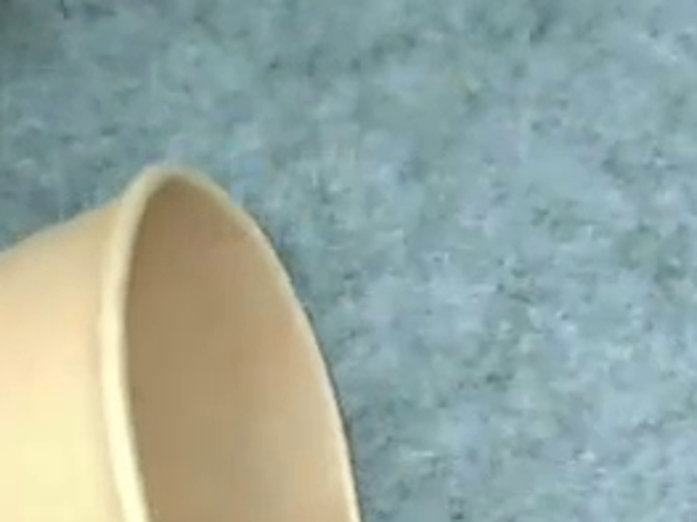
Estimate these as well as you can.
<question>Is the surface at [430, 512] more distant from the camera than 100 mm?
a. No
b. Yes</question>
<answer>b</answer>
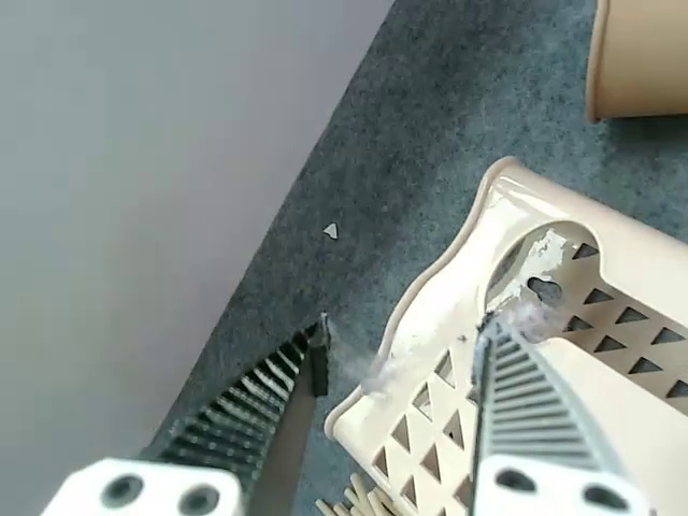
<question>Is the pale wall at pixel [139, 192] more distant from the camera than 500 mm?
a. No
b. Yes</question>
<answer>a</answer>
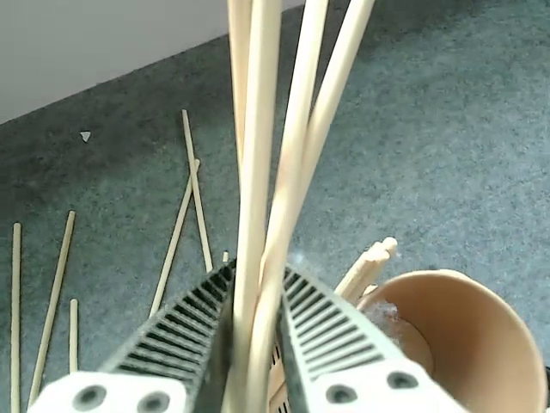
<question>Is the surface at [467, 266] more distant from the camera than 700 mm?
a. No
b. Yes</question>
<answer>a</answer>
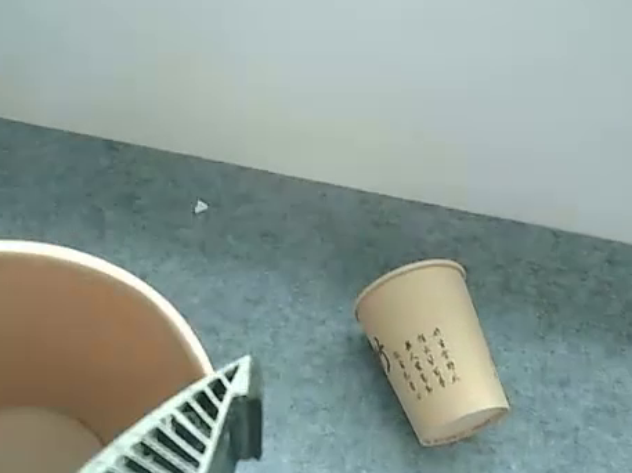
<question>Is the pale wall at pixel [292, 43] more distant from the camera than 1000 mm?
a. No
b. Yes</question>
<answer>a</answer>
